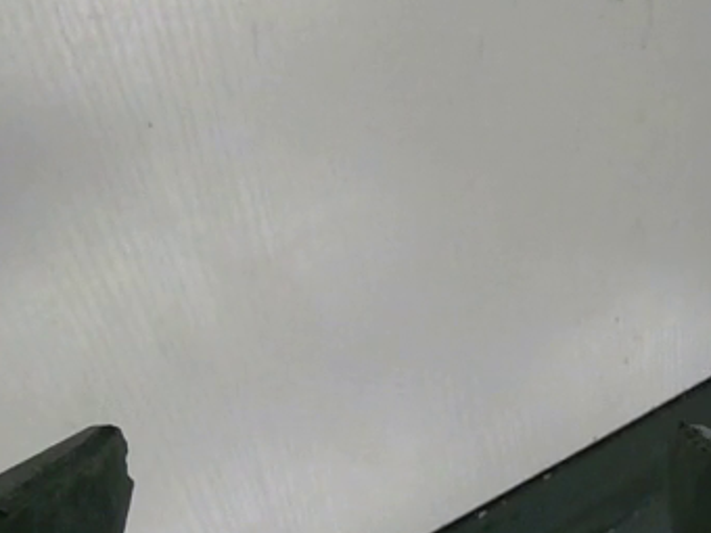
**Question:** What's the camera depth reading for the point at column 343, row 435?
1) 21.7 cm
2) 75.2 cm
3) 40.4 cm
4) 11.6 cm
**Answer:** 3) 40.4 cm

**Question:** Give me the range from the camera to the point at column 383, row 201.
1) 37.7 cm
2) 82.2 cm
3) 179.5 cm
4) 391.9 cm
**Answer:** 1) 37.7 cm

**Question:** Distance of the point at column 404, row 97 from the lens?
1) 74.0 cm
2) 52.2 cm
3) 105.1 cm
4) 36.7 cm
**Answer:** 4) 36.7 cm

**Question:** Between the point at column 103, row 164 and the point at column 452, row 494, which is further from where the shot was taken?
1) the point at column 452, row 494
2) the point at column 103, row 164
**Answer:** 1) the point at column 452, row 494

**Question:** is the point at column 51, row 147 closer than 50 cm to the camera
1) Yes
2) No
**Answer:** 1) Yes

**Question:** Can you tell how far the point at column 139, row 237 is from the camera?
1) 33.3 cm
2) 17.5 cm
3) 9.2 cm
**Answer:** 1) 33.3 cm

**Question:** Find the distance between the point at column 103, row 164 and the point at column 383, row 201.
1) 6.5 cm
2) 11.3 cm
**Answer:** 2) 11.3 cm

